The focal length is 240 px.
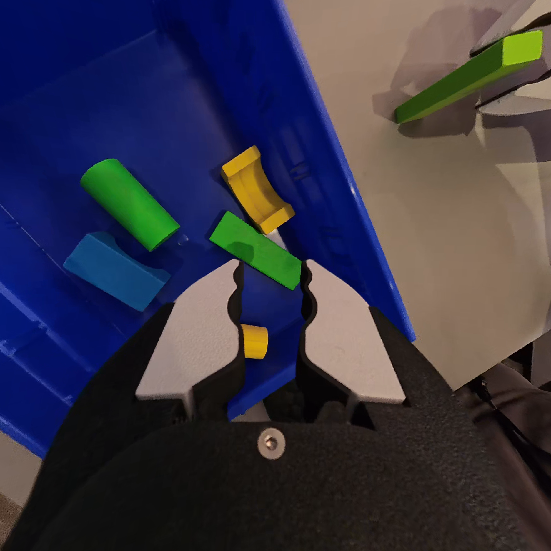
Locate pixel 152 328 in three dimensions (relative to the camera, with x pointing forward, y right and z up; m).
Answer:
(0.081, -0.042, -0.018)

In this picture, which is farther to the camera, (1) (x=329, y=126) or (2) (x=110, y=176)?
(2) (x=110, y=176)

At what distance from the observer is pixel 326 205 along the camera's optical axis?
0.154m

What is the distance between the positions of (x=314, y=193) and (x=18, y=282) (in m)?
0.200

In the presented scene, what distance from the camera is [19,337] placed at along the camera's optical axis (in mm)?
135

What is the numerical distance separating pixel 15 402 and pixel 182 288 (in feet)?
0.392

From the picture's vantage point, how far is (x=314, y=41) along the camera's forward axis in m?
0.198

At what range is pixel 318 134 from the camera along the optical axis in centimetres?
12.4

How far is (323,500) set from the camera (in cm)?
4.2

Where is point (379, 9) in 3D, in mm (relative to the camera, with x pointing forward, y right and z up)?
(204, 88, 226)

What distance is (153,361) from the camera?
2.75 inches

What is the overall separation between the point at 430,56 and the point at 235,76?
19.8 cm

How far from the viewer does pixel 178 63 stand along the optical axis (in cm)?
17.7

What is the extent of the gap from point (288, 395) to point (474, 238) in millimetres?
286

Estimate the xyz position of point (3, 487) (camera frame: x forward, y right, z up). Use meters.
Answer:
(0.219, -0.255, -0.199)

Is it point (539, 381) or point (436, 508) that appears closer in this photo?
point (436, 508)

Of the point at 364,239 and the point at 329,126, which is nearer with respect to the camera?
the point at 329,126

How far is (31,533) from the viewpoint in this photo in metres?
0.040

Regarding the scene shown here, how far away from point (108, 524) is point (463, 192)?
1.168 ft

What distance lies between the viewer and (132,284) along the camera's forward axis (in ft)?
0.573

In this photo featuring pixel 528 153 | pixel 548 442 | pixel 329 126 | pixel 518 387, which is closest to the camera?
pixel 329 126

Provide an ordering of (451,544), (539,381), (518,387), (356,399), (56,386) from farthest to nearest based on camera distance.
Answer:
(539,381), (518,387), (56,386), (356,399), (451,544)

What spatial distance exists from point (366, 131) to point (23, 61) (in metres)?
0.250
